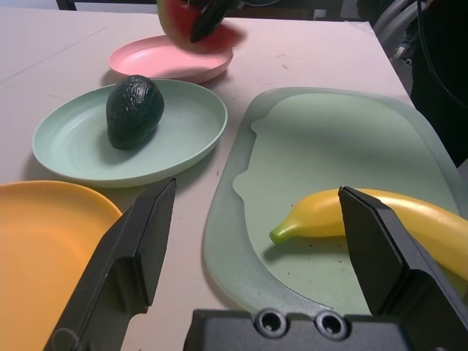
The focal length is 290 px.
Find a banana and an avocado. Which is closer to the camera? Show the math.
Banana: at (441, 230), depth ≈ 18.6 cm
Avocado: at (135, 102), depth ≈ 28.7 cm
Comparison: 18.6 < 28.7
Closer to the camera: banana
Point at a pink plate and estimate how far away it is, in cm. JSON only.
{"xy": [151, 58], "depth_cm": 48.5}
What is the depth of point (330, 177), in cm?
26.9
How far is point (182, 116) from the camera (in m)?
0.349
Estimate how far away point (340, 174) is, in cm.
27.2
